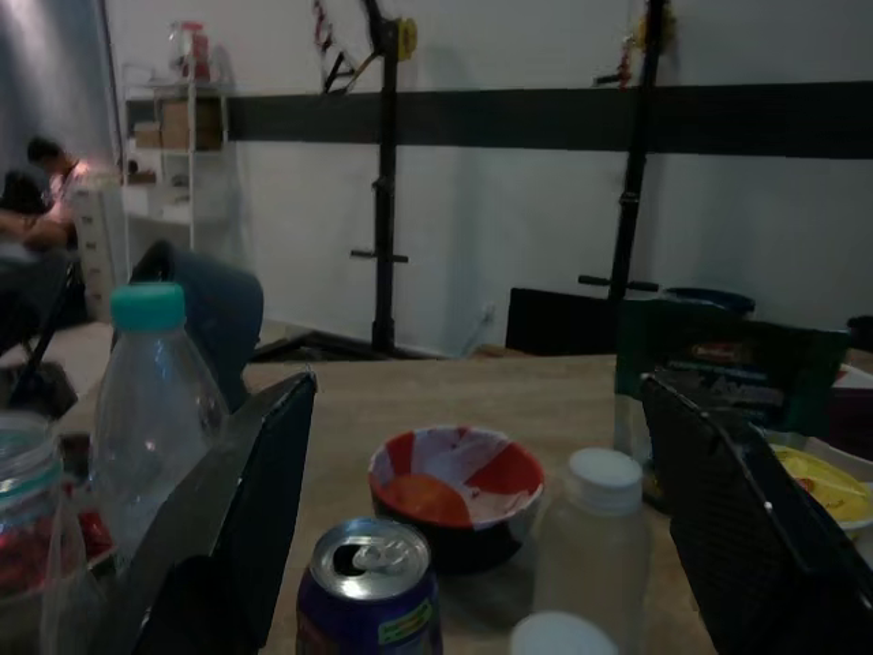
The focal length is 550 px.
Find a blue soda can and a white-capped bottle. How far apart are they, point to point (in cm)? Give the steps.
Blue soda can: at (370, 590), depth: about 23.1 cm
White-capped bottle: at (585, 532), depth: about 28.6 cm
Difference across the image: about 10.5 cm
Depth difference = 28.6 - 23.1 = 5.5 cm
Distance = sqrt(difference across the image^2 + depth difference^2) = sqrt(10.5^2 + 5.5^2) = 11.9 cm
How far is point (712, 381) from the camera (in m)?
0.429
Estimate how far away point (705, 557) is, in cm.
8.0
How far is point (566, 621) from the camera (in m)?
0.196
